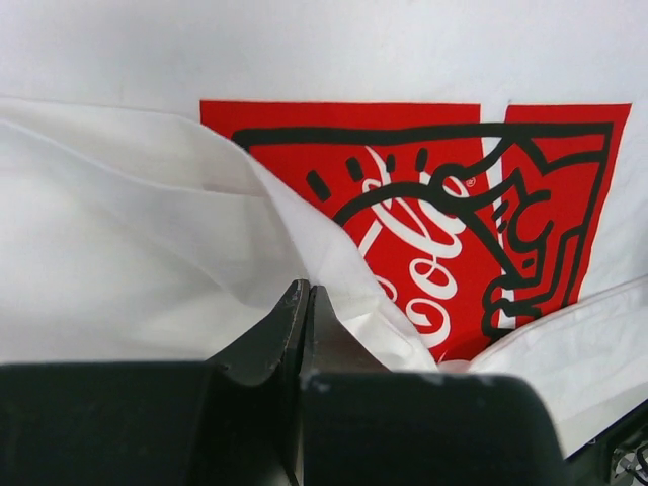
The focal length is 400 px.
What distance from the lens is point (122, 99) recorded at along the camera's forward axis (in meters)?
0.13

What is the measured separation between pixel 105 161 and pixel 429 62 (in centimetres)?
13.9

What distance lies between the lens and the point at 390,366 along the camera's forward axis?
0.22 metres

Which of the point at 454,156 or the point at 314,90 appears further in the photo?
the point at 454,156

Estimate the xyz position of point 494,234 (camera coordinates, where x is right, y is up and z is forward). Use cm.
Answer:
(10.0, 0.8, 23.0)

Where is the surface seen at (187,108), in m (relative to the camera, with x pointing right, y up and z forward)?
(-0.048, 0.050, 0.142)

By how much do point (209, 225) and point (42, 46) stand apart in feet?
0.25

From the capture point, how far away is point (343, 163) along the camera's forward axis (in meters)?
0.17

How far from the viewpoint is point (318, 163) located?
17.1cm

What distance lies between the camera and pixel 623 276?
30.7cm

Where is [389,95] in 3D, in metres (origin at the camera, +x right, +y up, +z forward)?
(0.029, 0.066, 0.173)

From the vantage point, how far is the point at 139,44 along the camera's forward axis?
13.0cm

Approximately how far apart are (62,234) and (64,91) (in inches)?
1.91

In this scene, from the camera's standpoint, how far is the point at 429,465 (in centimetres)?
2.8

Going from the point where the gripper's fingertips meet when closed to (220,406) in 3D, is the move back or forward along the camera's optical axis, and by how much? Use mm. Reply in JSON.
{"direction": "back", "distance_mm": 110}

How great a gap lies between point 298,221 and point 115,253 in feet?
0.23

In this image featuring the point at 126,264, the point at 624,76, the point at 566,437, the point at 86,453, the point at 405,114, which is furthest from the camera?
the point at 566,437

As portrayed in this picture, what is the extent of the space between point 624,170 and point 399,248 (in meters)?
0.18

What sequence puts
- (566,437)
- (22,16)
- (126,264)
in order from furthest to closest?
(566,437)
(126,264)
(22,16)

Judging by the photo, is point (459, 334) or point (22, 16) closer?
point (22, 16)

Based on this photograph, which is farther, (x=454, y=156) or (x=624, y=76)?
(x=624, y=76)

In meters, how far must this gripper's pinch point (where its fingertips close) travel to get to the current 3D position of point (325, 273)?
0.03

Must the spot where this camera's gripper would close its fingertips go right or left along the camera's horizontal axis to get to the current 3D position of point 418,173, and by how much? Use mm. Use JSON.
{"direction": "right", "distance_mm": 52}

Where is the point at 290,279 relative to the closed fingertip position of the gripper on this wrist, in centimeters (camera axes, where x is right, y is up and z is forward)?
(-0.9, 0.3, 2.7)

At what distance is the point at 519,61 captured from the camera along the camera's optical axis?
0.20 m

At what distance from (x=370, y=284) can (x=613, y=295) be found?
232 mm

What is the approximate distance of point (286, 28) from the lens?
0.482 ft
